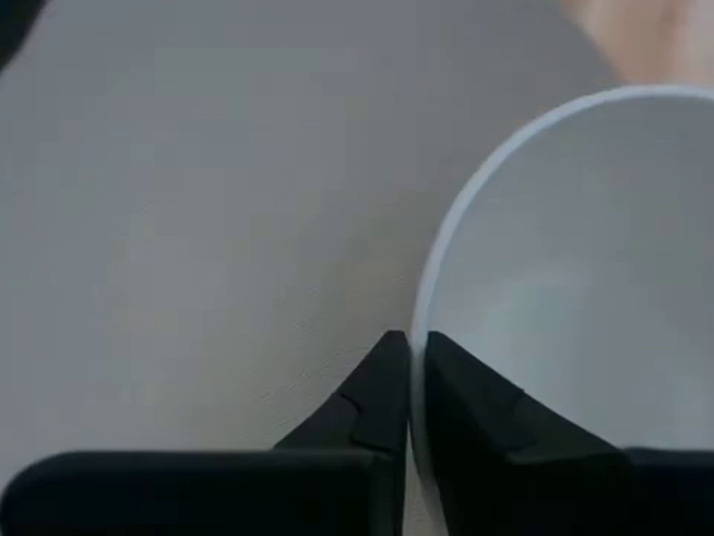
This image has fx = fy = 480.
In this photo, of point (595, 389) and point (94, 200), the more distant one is point (94, 200).
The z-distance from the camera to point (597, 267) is 14.7 cm.
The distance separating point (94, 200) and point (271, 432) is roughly 10.4 cm.
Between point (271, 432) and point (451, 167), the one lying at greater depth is point (451, 167).
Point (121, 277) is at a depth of 17.1 cm.
